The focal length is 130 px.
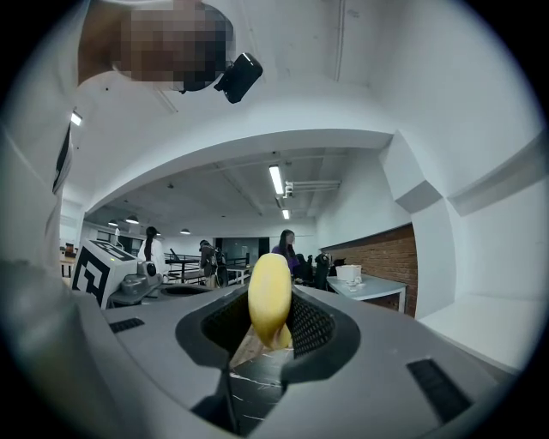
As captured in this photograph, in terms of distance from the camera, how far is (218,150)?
1.059 m

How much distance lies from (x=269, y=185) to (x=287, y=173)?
75.4cm

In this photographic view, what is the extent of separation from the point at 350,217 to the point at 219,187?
3.552 meters

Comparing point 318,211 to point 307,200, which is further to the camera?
point 318,211

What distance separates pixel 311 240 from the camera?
554.1 centimetres

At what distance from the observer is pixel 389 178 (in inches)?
37.58

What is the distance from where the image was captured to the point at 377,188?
142.3cm

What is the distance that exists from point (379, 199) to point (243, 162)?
8.726ft

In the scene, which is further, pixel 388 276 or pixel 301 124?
pixel 388 276

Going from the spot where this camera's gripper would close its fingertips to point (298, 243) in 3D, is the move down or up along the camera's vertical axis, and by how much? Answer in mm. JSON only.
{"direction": "down", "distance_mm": 934}

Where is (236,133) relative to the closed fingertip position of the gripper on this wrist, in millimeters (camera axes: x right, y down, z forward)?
(-318, -819, 878)

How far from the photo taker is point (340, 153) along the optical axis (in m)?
2.273

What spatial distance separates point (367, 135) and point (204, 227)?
655.5cm

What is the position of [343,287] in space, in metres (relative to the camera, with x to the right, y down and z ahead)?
(0.882, 0.844, 1.410)

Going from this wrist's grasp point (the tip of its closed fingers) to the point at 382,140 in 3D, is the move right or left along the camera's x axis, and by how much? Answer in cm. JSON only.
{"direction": "right", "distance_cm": 98.9}

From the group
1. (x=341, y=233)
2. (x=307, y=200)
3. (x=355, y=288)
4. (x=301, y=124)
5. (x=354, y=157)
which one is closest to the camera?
(x=301, y=124)

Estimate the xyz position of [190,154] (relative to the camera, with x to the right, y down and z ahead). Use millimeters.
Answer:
(-808, -647, 1061)

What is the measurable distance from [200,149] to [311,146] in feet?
3.363

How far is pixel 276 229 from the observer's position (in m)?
5.691

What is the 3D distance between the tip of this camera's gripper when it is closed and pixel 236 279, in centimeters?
529.1

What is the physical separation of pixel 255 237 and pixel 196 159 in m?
4.754

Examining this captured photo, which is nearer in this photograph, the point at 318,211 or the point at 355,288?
the point at 355,288

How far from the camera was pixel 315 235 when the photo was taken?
5555mm

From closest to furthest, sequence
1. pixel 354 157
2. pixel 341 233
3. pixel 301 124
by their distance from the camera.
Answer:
pixel 301 124 < pixel 354 157 < pixel 341 233

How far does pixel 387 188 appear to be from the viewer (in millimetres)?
1228

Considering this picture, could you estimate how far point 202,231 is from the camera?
18.970 ft

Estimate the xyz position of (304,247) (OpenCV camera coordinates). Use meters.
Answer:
(1.340, 1.169, 5.525)
